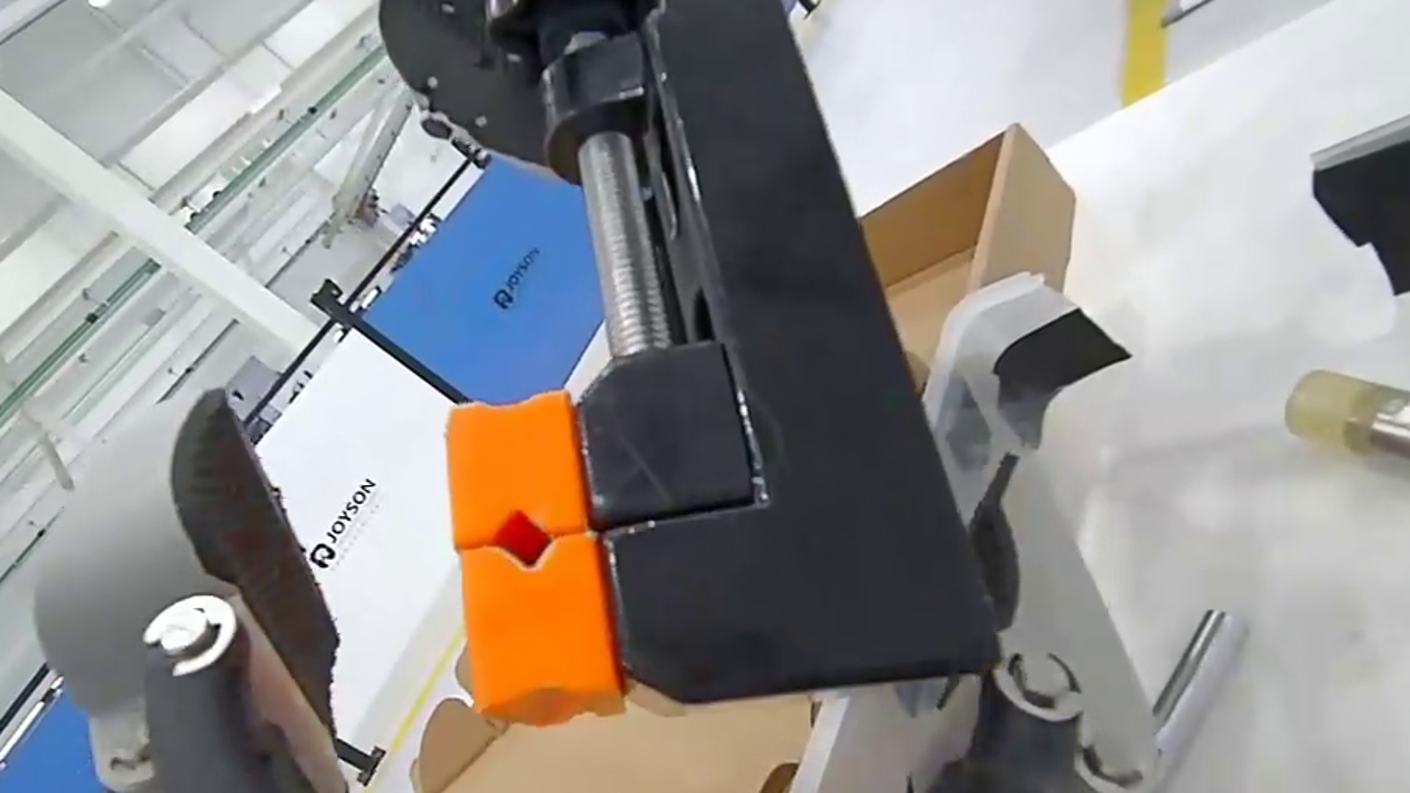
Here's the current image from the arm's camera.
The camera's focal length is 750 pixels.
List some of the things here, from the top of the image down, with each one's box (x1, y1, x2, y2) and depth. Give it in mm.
1. cardboard box: [863, 126, 1076, 383], 400 mm
2. silver metal rod: [577, 131, 670, 358], 99 mm
3. blue partition panel: [367, 160, 602, 403], 3404 mm

